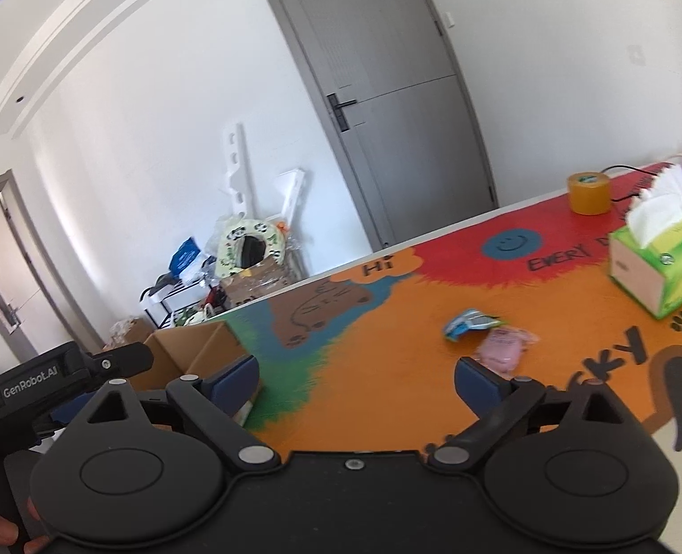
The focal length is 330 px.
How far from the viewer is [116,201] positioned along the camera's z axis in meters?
1.897

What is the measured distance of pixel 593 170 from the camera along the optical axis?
2.705 feet

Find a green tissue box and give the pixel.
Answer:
[657, 267]

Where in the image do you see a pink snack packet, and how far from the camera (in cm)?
[501, 349], 26.2 cm

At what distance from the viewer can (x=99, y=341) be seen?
2.253 m

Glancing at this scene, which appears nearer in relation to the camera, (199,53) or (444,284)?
(444,284)

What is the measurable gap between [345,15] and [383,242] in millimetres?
1397

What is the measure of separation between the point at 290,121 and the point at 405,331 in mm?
1669

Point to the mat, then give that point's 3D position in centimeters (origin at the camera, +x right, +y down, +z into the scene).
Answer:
(390, 343), at (5.6, 7.5, 37.1)

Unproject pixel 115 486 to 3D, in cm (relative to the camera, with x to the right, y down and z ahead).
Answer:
(-4.0, 3.6, 3.9)

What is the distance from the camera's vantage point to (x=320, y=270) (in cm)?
212.4

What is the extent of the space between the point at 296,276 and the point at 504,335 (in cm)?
173.5

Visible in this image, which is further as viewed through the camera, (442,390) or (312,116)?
(312,116)

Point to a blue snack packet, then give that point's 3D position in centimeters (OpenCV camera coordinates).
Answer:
(468, 323), at (12.2, 4.4, 30.3)

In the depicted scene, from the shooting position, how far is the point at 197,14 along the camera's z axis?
54.20 inches

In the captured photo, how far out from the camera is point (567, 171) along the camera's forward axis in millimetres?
994

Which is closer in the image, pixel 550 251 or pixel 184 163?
pixel 550 251

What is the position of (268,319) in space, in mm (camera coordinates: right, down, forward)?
(-119, 70, 536)

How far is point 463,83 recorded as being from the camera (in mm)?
1569

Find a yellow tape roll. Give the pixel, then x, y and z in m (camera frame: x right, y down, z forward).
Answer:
(588,193), at (0.379, -0.130, 0.398)

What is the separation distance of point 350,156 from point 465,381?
1839 mm

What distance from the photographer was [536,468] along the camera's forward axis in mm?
46
